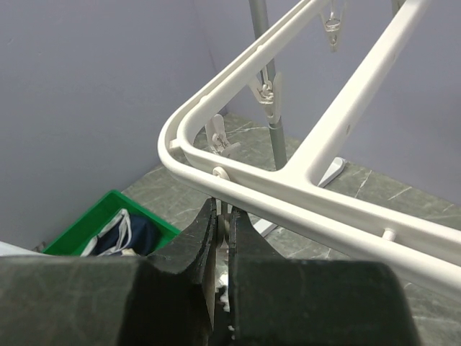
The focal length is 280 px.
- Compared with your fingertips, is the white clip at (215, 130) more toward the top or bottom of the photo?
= Top.
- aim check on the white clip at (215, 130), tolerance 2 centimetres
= Yes.
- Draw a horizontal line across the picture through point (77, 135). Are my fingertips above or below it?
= Below.
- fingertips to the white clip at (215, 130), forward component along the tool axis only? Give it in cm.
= 5.5
